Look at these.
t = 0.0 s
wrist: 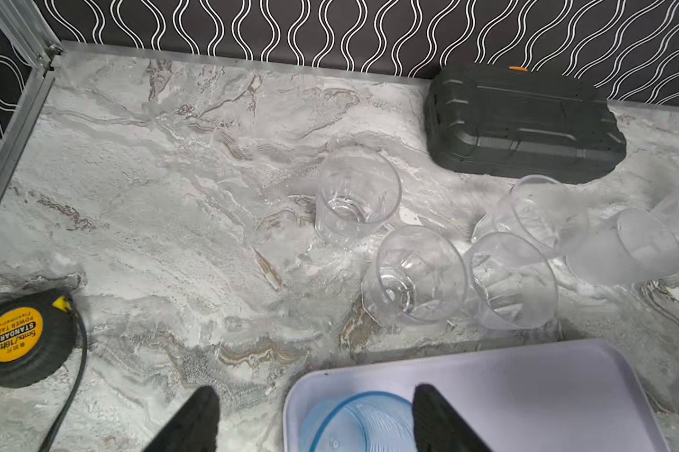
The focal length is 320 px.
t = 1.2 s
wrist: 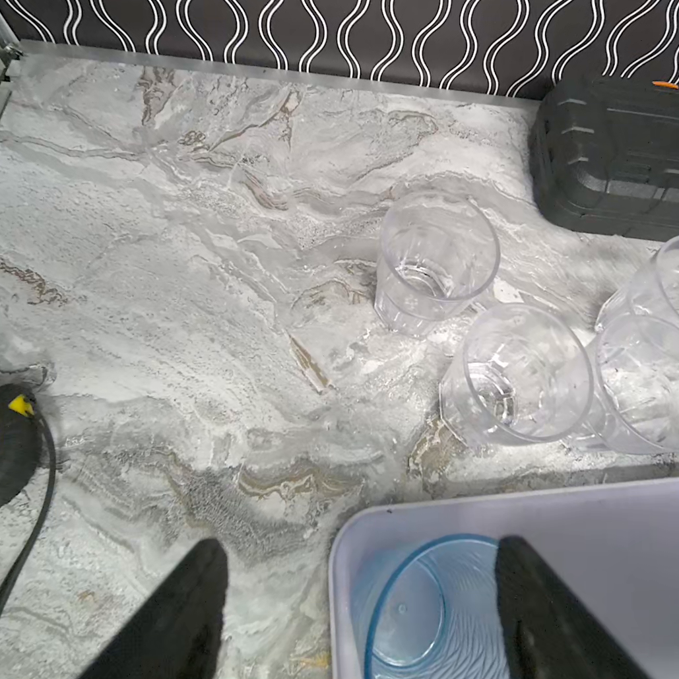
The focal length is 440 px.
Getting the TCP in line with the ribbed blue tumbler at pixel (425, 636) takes 0.038 m to the right and 0.209 m down.
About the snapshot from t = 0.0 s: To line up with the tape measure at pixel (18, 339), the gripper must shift left.
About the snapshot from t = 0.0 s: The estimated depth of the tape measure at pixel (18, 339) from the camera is 0.261 m.
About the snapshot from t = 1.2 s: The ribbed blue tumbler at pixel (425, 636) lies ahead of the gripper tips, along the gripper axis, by 0.100 m.
